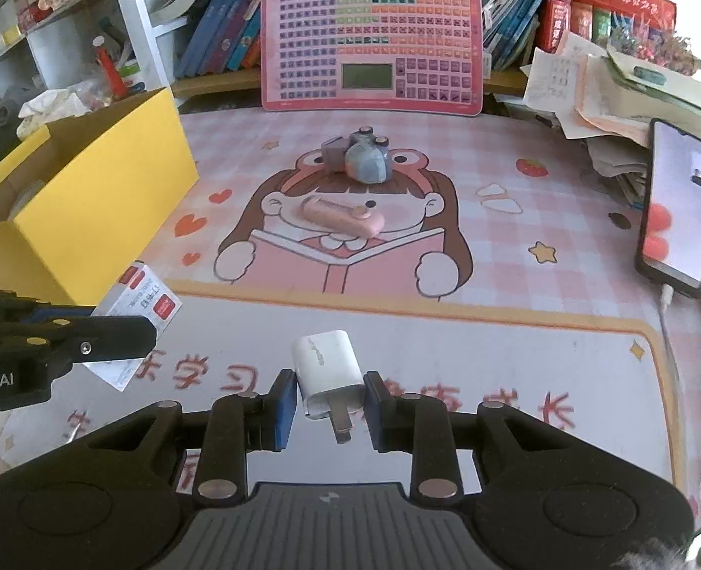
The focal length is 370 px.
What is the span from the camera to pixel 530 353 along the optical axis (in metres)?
0.221

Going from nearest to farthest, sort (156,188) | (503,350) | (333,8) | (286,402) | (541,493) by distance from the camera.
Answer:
(541,493), (286,402), (503,350), (156,188), (333,8)

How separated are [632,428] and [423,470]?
0.685ft

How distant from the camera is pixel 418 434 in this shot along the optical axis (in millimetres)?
78

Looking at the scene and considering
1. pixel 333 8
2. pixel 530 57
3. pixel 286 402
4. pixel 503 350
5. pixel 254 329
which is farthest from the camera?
pixel 530 57

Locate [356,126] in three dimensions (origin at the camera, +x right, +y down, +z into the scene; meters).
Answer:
(0.010, -0.200, 0.446)

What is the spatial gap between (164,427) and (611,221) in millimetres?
389

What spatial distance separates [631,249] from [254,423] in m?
0.348

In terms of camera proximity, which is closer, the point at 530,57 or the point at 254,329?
the point at 254,329

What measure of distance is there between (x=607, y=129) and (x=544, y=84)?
0.117m

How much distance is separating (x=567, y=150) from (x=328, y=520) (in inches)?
19.06

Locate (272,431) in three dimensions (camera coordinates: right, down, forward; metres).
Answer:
(-0.020, 0.038, 0.091)

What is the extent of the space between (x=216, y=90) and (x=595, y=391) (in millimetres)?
650

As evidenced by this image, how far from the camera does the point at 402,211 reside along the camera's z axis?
1.062 feet

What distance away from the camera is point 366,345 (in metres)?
0.236

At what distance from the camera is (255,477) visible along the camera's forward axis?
0.599 feet

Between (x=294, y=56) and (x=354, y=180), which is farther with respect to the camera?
(x=294, y=56)

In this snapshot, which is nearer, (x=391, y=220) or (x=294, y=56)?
(x=391, y=220)

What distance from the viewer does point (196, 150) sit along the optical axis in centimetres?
44.8

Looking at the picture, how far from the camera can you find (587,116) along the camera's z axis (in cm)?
28.7

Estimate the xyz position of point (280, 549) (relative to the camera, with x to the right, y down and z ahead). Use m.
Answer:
(-0.009, 0.036, 0.042)

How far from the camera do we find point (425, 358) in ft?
0.745

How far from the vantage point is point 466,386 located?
0.211 meters
